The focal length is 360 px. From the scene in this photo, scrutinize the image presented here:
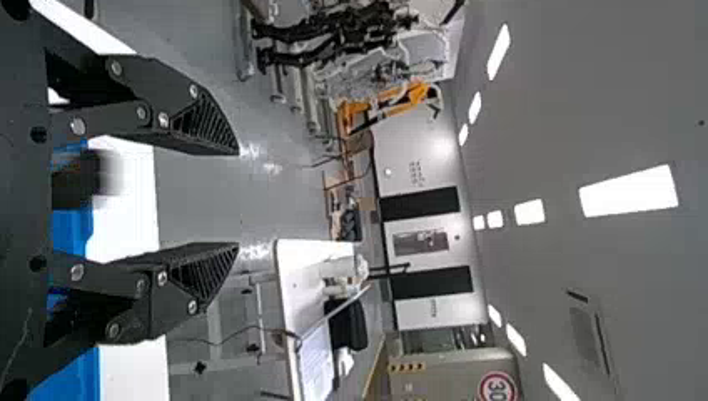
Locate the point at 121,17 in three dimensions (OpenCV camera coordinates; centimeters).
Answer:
(-110.6, -85.8, 169.4)

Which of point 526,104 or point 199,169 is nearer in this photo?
point 199,169

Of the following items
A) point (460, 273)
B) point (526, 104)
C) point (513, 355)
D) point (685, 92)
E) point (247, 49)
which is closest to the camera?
point (685, 92)

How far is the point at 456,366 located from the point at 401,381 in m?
1.105

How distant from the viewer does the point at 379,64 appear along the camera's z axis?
399.6cm

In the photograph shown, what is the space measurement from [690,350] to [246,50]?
12.198 feet

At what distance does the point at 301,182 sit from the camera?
12.613ft

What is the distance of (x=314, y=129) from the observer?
4.387 metres

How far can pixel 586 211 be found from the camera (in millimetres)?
3276

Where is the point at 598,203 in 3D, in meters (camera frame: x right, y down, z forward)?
(2.081, 0.038, 3.064)

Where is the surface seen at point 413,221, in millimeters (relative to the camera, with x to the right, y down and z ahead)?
(1316, 515, 8165)

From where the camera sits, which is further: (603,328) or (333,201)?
(333,201)

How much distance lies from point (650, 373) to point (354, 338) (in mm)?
2680

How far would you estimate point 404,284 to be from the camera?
8289 mm

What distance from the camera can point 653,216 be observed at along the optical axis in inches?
94.89

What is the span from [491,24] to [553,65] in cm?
206.2

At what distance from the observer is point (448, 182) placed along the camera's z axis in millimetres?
8019

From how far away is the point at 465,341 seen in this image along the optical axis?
8.055m

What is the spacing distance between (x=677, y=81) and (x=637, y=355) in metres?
2.119

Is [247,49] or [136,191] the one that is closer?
[136,191]

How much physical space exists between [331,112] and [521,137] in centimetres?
269.6

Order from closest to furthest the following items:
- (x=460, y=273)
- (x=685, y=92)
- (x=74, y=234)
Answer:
(x=74, y=234), (x=685, y=92), (x=460, y=273)

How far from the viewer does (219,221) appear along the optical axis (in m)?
2.214
